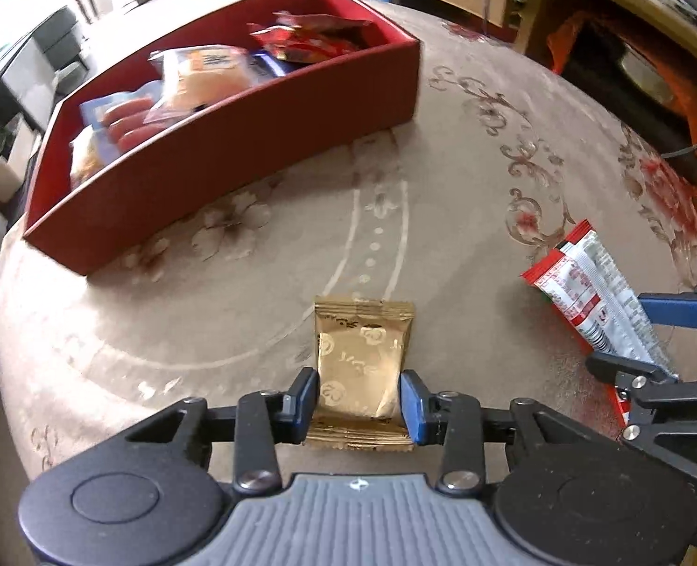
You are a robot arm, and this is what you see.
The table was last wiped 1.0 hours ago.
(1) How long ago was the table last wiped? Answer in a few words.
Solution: 1.0 hours ago
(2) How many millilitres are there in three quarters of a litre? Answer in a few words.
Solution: 750 millilitres
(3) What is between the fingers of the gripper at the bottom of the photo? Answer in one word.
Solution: packet
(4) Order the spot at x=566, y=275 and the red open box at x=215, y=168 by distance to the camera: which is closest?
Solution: The spot at x=566, y=275 is in front.
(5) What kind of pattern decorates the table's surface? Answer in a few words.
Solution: flowers and curling scrolls
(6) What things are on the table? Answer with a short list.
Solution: red box, wrapped snacks
